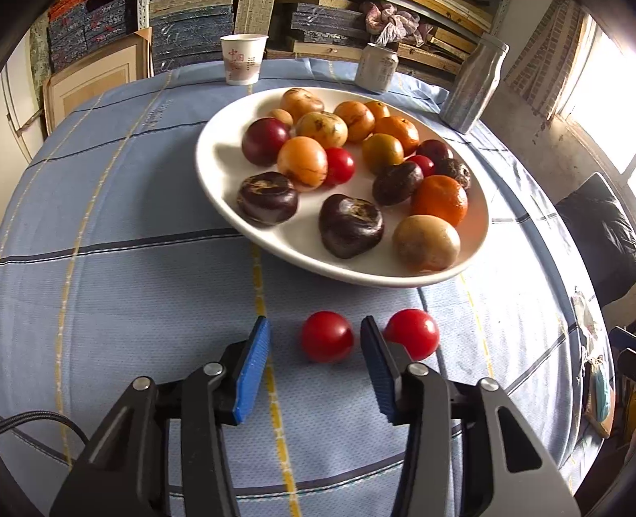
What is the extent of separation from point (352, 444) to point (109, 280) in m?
0.186

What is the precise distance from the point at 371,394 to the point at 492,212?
25.2 cm

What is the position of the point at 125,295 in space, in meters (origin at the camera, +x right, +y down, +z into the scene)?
(-0.124, 0.024, 0.123)

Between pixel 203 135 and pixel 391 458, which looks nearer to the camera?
pixel 391 458

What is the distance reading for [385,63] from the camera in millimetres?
303

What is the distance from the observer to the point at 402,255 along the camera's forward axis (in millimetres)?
144

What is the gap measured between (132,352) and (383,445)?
0.512 feet

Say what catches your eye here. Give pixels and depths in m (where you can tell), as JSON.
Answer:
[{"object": "white oval plate", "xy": [222, 190]}, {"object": "small red tomato", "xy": [327, 337], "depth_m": 0.113}]

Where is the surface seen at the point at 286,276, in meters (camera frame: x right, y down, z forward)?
(-0.019, 0.011, 0.152)

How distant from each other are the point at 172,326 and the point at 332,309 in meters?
0.097

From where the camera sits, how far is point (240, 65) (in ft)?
0.887

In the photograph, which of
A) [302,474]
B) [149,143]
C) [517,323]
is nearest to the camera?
[302,474]

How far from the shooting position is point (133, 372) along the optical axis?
10.2cm

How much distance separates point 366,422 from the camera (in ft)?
0.375

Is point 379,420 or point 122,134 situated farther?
point 122,134

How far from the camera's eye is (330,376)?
0.412 feet

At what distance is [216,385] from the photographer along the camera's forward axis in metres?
0.069

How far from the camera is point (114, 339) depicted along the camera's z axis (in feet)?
0.352
